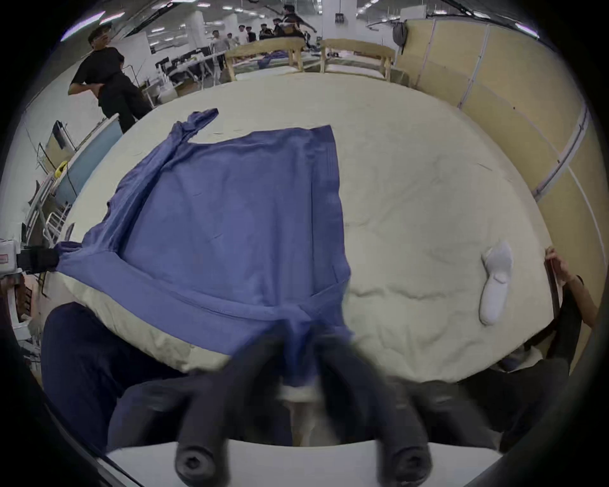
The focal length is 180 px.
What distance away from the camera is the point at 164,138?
392 millimetres

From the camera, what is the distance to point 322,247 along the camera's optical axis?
20.5 centimetres

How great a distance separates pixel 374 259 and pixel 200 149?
39.7 centimetres

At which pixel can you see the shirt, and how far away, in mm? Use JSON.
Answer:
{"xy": [231, 223], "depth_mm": 223}

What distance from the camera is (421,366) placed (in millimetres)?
137

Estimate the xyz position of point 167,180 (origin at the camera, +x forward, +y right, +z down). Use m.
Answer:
(0.279, -0.275, -0.127)

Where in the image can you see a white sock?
(495, 280)

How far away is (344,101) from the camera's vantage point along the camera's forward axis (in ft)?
1.352

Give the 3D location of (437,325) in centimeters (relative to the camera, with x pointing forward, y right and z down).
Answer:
(15.5, 15.3, 9.4)

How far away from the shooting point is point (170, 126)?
0.437m

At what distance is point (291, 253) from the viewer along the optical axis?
20.2cm

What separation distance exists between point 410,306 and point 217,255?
0.234 meters

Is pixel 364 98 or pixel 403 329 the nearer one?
pixel 403 329

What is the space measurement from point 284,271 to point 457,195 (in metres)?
0.328

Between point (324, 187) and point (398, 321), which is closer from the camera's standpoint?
point (398, 321)

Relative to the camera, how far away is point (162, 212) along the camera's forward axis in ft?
0.778

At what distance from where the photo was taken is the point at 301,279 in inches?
7.36

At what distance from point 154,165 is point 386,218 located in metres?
0.486

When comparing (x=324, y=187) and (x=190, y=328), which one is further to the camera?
(x=324, y=187)
